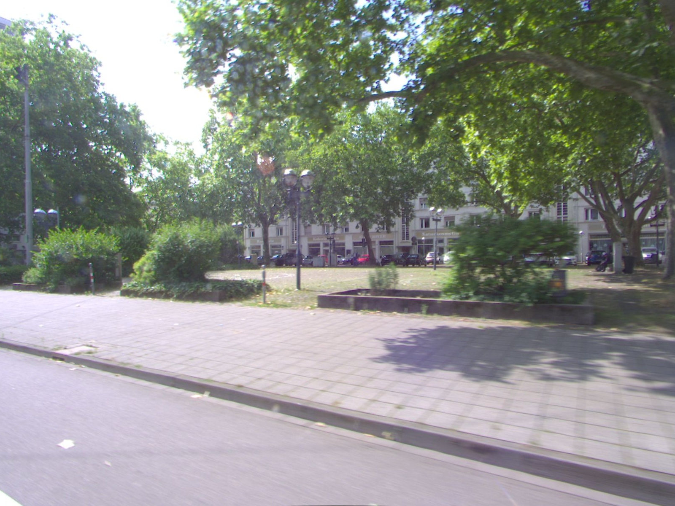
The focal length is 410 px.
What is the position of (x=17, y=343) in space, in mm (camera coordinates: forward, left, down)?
(7398, 5745, 1571)

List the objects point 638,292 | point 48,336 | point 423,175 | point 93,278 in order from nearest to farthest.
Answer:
point 48,336, point 638,292, point 93,278, point 423,175

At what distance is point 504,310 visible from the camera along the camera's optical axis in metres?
7.87

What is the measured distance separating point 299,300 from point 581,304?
6.76 meters

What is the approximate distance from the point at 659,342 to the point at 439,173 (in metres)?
31.8

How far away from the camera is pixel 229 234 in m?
36.1

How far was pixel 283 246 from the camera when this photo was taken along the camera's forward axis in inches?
3046

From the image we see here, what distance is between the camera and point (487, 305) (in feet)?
26.4

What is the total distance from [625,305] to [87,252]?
59.7ft

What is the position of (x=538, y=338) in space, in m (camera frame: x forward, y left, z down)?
(6.39, -3.12, 1.27)

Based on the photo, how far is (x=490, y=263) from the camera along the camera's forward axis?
829 cm

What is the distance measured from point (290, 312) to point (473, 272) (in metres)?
4.24

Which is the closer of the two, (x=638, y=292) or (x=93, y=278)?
(x=638, y=292)

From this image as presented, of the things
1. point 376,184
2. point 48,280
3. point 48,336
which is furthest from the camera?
point 376,184

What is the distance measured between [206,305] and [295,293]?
2770mm

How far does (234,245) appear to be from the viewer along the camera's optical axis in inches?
1415

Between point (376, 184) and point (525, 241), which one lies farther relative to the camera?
point (376, 184)

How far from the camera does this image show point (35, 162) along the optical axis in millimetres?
29491

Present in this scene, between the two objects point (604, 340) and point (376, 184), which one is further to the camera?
point (376, 184)

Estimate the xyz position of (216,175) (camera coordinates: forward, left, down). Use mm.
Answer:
(50744, 14785, -9121)

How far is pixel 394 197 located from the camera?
46.2 meters

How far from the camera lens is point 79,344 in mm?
7101

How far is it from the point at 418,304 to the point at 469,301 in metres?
1.05
